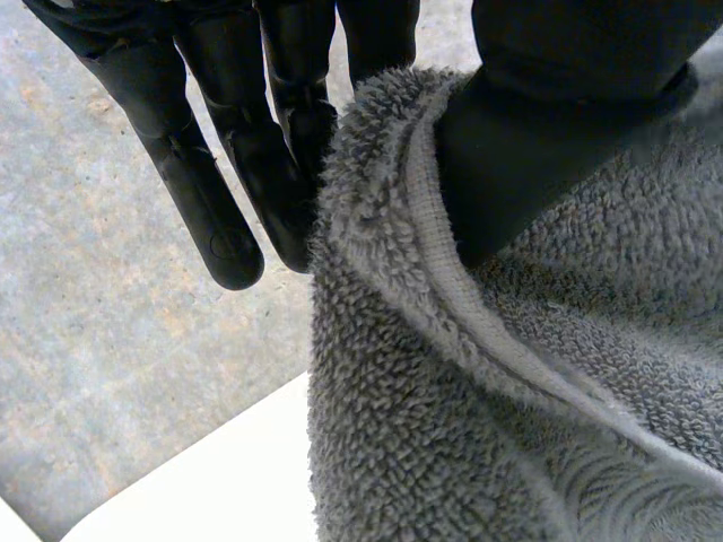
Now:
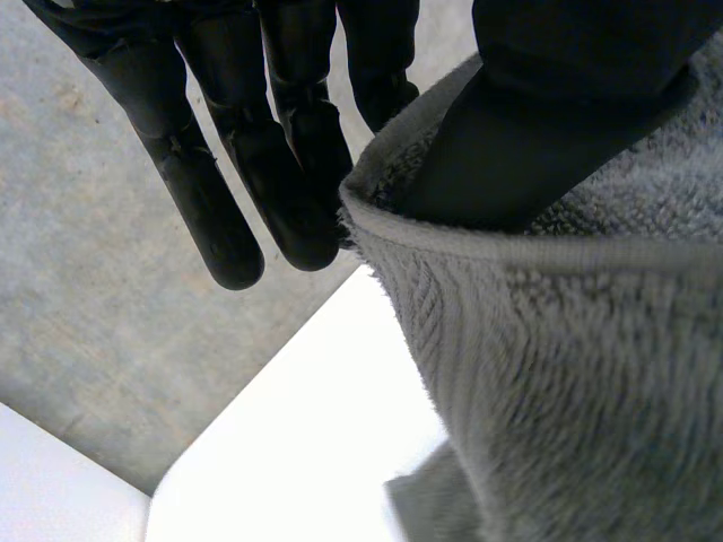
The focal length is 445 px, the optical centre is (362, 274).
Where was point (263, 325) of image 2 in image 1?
[233, 382]
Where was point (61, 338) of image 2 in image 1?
[9, 346]
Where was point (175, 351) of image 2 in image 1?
[130, 388]
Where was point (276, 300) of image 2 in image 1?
[253, 358]
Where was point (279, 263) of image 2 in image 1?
[267, 321]
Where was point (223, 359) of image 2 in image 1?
[179, 408]
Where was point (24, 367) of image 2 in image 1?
out of view
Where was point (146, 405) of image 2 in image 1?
[79, 441]
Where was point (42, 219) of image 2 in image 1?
[31, 216]
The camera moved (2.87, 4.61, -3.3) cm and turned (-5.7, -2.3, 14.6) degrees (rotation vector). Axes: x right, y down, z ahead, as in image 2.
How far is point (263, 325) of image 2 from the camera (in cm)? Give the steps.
In image 1: (233, 382)
Lens distortion: small
Corrected for the turn = (233, 382) rotated by (5.7, 2.3, -14.6) degrees = (279, 361)
Parallax in y = 361 - 325 = 36 px
Pixels from centre = 361 - 274 = 87 px
Depth = (focal length * move down - pixels from centre * move ahead) / parallax = (445 * 4.61 - 87 * (-3.3)) / 36 = (2051.45 - (-287.1)) / 36 = 2338.55 / 36 = 65.0 cm
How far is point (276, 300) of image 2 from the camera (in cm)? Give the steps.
In image 1: (253, 358)
Lens distortion: small
Corrected for the turn = (253, 358) rotated by (5.7, 2.3, -14.6) degrees = (292, 335)
Parallax in y = 335 - 300 = 35 px
Pixels from centre = 335 - 274 = 61 px
Depth = (focal length * move down - pixels from centre * move ahead) / parallax = (445 * 4.61 - 61 * (-3.3)) / 35 = (2051.45 - (-201.3)) / 35 = 2252.75 / 35 = 64.4 cm
